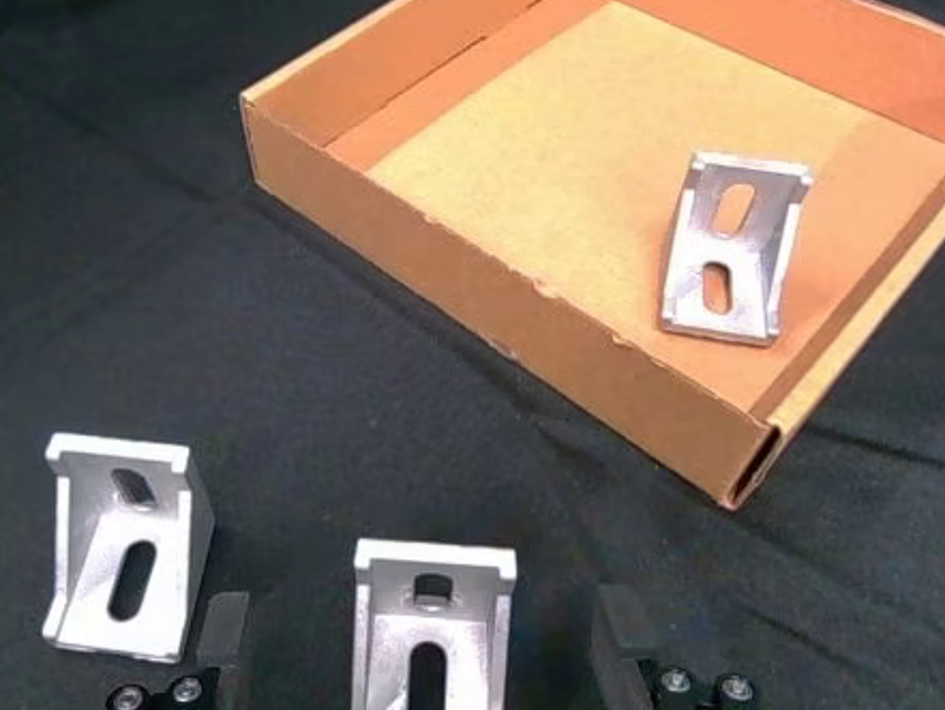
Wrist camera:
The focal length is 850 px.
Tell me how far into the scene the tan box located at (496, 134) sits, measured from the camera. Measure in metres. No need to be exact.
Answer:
roughly 0.33 metres
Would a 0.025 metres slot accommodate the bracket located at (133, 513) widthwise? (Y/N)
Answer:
N
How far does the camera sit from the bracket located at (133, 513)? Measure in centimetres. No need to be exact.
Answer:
roughly 23 centimetres
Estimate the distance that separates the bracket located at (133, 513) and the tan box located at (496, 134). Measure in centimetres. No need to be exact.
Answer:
roughly 20 centimetres
